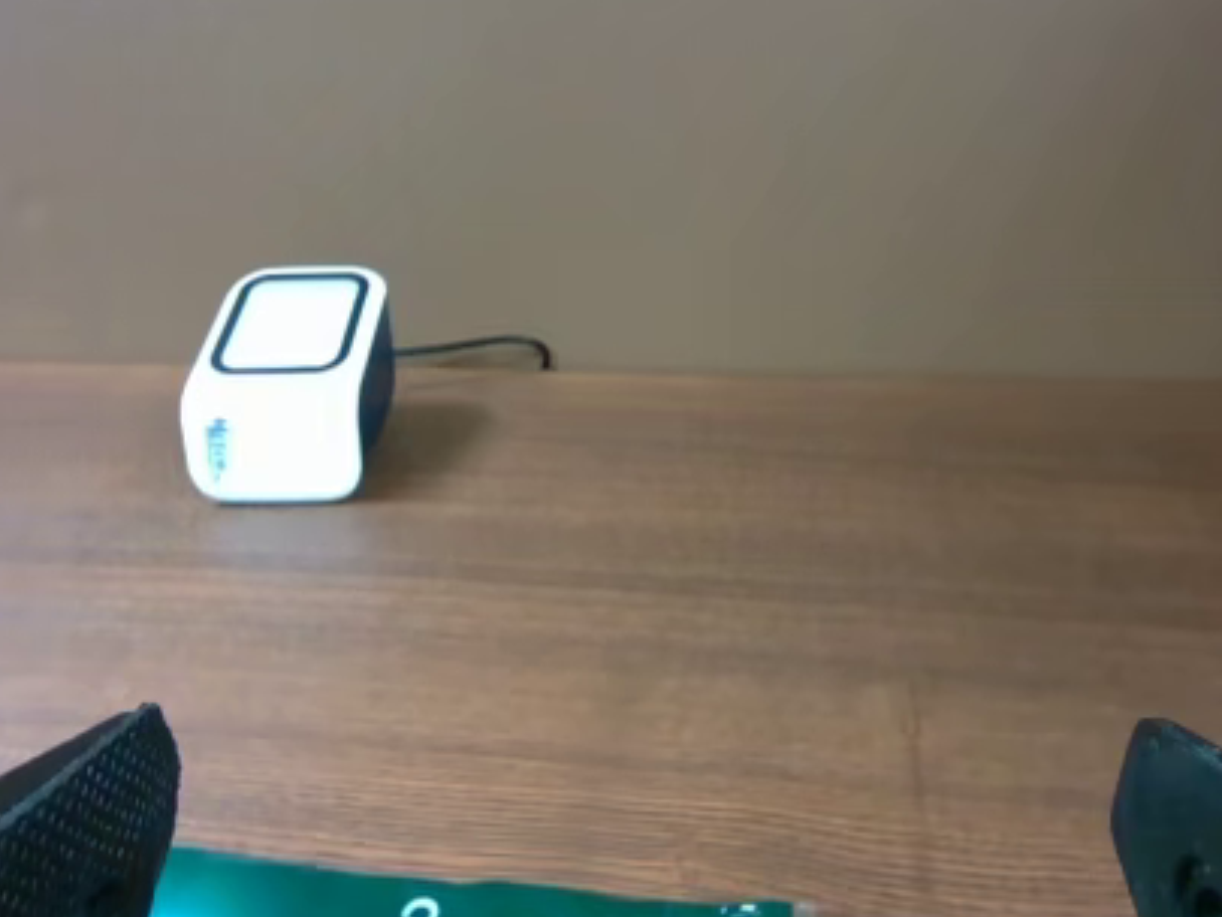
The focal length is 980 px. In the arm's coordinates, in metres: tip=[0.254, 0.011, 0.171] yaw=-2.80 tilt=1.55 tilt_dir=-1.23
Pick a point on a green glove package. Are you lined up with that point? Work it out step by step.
Green glove package: pixel (236, 903)
Spot straight below the gripper: below the image
Gap right in the image ≈ -0.121 m
Gap up in the image ≈ 0.117 m
Image right, in the arm's axes = (cos(yaw), sin(yaw)) = (cos(-2.80), sin(-2.80)) = (-0.942, -0.335)
Image up, in the arm's axes = (-sin(yaw), cos(yaw)) = (0.335, -0.942)
Move = gap right × image right + gap up × image up = -0.121 × (-0.942, -0.335) + 0.117 × (0.335, -0.942) = (0.153, -0.070) m
Target = tip + move = (0.254, 0.011) + (0.153, -0.070) = (0.407, -0.059) m
Distance to move = √(0.153² + (-0.070)²) = 0.168 m
Lined up (within 0.02 m)? 0.168 ≥ 0.02, so no
